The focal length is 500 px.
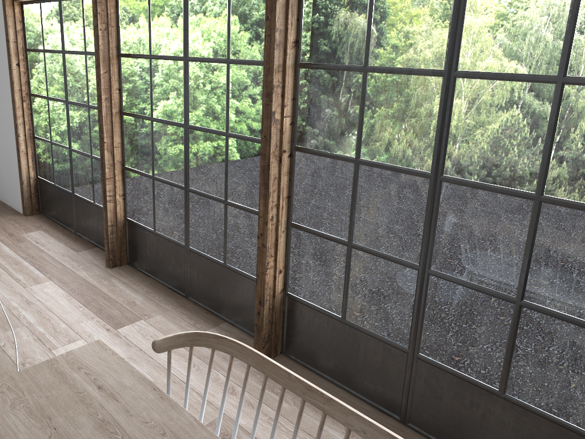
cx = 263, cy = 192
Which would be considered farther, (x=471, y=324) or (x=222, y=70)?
(x=222, y=70)

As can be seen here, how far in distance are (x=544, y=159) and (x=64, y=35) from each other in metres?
3.93

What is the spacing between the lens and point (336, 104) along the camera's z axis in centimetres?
247

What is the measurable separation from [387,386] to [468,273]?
31.1 inches

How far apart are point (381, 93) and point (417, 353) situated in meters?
1.23

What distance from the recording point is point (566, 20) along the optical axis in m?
1.74

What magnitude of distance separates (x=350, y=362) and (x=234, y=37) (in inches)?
75.3

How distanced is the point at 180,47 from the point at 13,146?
293cm

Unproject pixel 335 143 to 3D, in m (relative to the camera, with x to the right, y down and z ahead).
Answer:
(0.36, -0.24, 2.52)

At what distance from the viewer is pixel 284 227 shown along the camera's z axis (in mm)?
2833

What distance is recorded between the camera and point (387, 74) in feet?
7.39

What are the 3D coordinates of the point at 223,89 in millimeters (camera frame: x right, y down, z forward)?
(-245, -620, 3041)

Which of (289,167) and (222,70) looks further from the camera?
(222,70)

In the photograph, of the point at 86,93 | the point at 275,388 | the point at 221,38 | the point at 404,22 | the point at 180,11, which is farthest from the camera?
the point at 86,93

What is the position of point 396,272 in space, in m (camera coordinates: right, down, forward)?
(0.63, 0.38, 2.39)

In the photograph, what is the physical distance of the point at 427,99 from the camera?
214cm

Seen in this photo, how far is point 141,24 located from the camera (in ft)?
11.6

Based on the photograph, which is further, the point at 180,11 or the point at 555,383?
the point at 180,11

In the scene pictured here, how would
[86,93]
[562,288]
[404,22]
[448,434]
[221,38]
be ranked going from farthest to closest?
[86,93]
[221,38]
[448,434]
[404,22]
[562,288]

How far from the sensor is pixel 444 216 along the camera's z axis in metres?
2.18

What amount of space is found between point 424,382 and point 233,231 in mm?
1409

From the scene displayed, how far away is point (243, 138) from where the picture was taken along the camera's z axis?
9.77 ft

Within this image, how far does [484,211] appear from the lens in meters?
2.05
